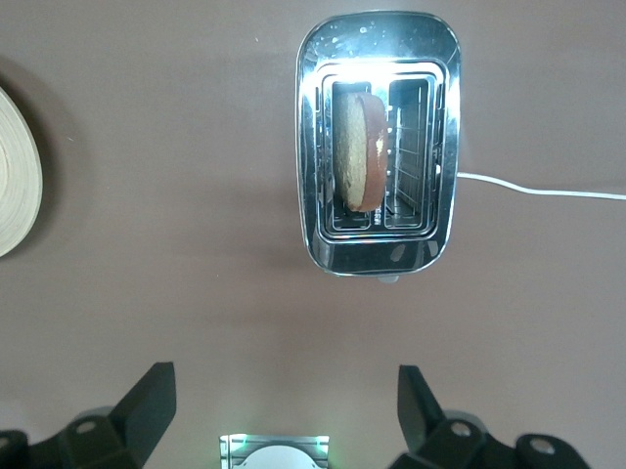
What's the range from the camera to the spot at pixel (68, 219)? I need it in centimetres. Number only.
55.8

the spot at pixel (178, 374) vs the toaster @ (380, 252), which is further away
spot at pixel (178, 374)

How far does the spot at pixel (184, 314) sit from the toaster @ (380, 252)? I need it in centimetres. Number only.
36.8

What's the 3D distance the spot at pixel (68, 219) to the spot at pixel (553, 287)? I need it in centimetres. Number only.
75.4

Compute the depth of the spot at pixel (421, 64) in camera coordinates. I need it in centimetres. Number only.
33.4

How much distance separates the camera from the spot at pixel (348, 154)? I need it in centimetres. Number only.
34.9

